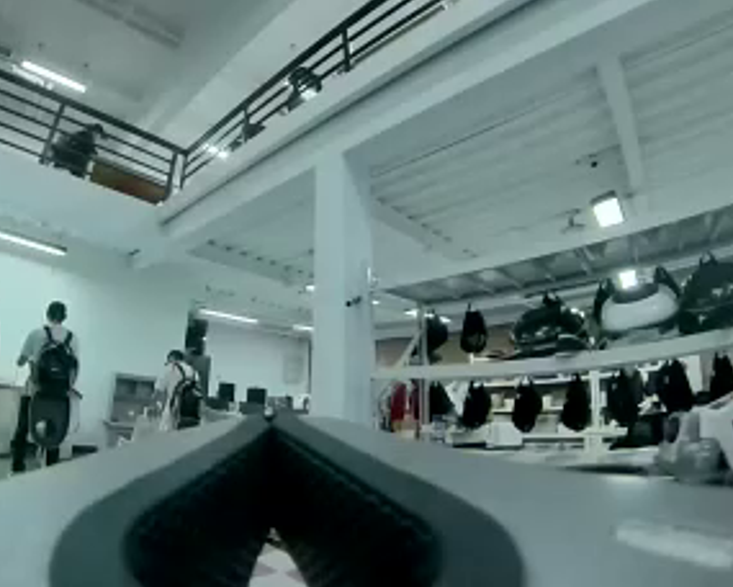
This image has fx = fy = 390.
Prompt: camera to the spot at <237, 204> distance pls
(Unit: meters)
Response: Its depth is about 2.776m.

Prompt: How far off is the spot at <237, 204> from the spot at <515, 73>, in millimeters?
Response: I get 2055mm.

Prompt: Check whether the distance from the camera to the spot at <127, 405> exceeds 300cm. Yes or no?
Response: Yes.

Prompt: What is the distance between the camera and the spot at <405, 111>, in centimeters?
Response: That's 197.0cm.

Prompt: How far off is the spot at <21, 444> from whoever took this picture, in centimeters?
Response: Roughly 268.7cm from the viewpoint.

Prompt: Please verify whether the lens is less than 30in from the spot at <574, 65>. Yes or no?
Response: No.

